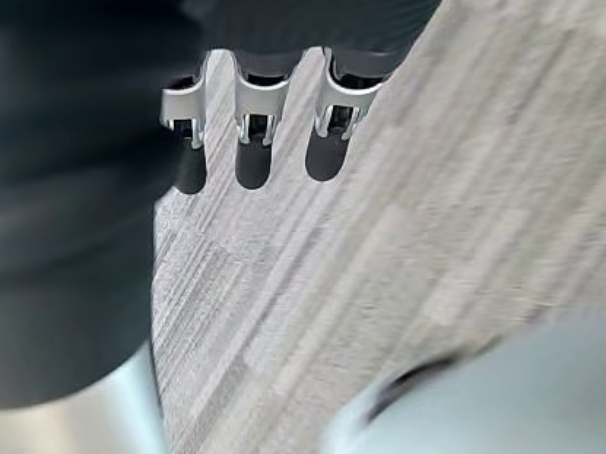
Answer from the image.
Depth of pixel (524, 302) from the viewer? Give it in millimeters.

It's roughly 546 mm from the lens.

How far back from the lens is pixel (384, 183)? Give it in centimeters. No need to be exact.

About 64 cm from the camera.

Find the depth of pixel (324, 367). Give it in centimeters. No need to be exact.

Approximately 64 cm.

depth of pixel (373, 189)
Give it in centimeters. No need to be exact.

That's 64 cm.

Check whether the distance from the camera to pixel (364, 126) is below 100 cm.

yes

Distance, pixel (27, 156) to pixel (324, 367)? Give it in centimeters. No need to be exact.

I get 63 cm.

